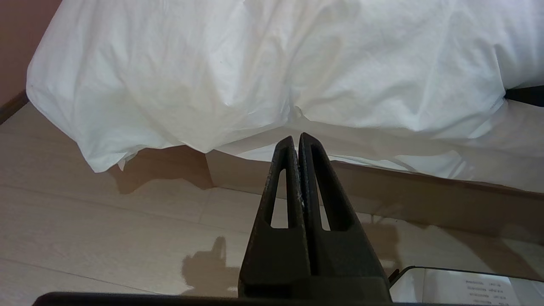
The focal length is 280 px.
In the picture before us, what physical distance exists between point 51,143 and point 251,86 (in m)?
0.939

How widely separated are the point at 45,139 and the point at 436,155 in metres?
1.197

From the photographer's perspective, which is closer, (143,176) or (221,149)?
(221,149)

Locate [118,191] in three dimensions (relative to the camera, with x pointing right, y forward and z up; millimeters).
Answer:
(-476, 845, -106)

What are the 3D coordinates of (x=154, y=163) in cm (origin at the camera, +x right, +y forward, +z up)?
(-39.5, 91.3, -2.3)

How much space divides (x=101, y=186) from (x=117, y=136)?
1.396ft

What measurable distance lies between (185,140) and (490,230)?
842 millimetres

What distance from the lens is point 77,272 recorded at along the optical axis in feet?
2.259

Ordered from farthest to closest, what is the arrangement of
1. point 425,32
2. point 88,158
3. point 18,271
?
1. point 18,271
2. point 88,158
3. point 425,32

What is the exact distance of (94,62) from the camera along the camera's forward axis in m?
0.421

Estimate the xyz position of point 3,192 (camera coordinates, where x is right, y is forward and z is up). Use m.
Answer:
(-0.820, 0.827, -0.109)

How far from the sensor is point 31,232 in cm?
75.1

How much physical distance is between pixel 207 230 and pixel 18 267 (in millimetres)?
473

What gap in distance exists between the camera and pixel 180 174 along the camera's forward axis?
0.892m

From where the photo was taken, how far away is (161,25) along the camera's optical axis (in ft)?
1.265

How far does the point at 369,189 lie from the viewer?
0.718 meters

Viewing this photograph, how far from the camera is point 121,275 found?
68.8 centimetres

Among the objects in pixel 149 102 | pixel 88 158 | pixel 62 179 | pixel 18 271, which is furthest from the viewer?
pixel 62 179

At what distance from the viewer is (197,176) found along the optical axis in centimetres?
88.6

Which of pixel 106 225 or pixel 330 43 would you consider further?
pixel 106 225

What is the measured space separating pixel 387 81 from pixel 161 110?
0.338m

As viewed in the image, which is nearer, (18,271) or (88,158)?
(88,158)

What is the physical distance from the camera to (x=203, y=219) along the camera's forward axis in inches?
31.32
